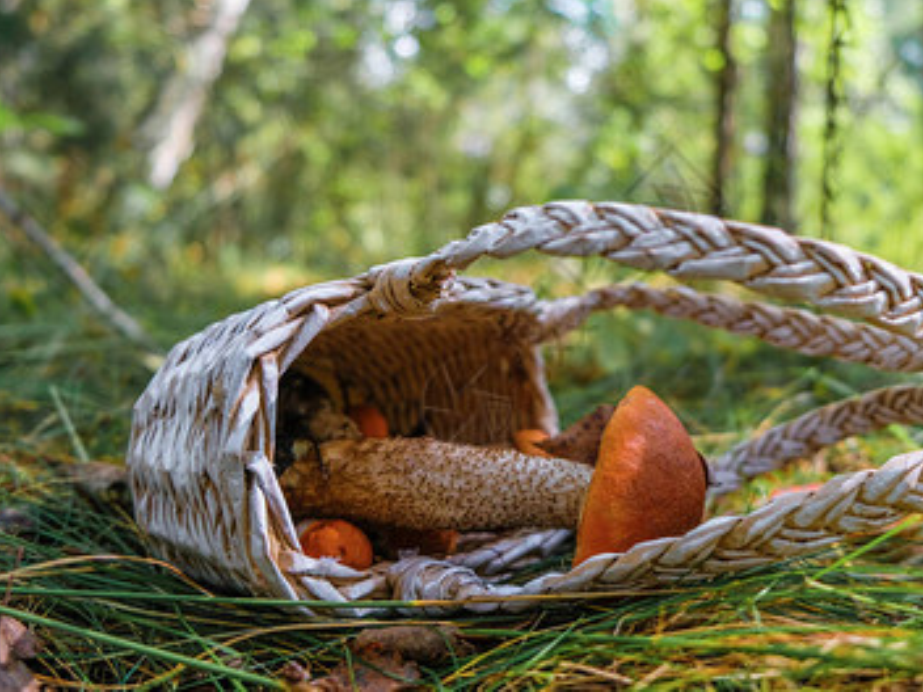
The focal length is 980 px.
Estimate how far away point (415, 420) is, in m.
0.581
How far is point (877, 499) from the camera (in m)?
0.363
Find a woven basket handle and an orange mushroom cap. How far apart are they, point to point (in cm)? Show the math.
Woven basket handle: at (751, 271), depth ≈ 40.0 cm
Orange mushroom cap: at (641, 480), depth ≈ 39.6 cm
Offset in the image plane ≈ 9.6 cm
Depth offset = 40.0 − 39.6 = 0.4 cm
Total distance = √(offset in the image plane² + depth offset²) = √(9.6² + 0.4²) = 9.6 cm
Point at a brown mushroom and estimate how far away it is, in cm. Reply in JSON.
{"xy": [517, 480], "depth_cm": 44.7}
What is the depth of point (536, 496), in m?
0.449
